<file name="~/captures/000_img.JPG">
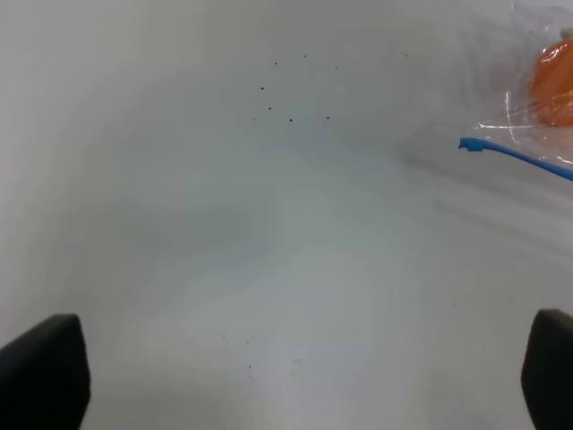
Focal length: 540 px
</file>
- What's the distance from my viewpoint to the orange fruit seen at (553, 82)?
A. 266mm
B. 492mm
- B
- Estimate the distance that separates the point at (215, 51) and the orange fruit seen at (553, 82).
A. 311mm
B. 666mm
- A
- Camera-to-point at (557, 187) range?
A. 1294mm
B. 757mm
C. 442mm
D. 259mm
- C
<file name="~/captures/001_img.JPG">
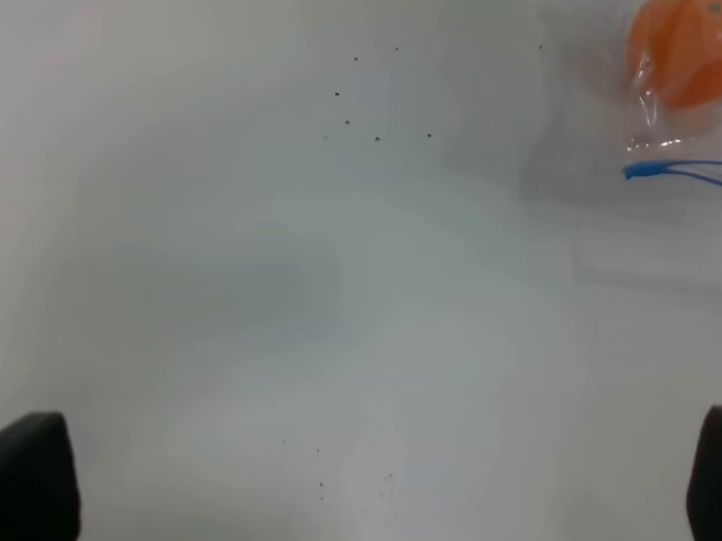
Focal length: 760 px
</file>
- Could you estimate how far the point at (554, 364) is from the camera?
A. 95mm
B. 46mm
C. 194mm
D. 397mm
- D
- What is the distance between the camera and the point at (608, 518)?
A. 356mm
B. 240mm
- A
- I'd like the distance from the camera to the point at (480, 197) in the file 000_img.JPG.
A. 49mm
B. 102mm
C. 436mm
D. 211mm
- C
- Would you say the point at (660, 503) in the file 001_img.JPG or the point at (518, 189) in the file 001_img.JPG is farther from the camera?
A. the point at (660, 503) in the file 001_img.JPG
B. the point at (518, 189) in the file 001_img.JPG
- B
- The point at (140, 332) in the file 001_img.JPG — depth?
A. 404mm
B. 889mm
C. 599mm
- A
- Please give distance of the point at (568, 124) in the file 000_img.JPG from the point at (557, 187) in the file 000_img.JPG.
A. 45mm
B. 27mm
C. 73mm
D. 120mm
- C
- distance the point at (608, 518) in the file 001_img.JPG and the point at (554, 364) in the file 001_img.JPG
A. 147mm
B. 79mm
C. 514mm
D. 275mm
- B
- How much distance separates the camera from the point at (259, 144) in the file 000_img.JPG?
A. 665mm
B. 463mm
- B
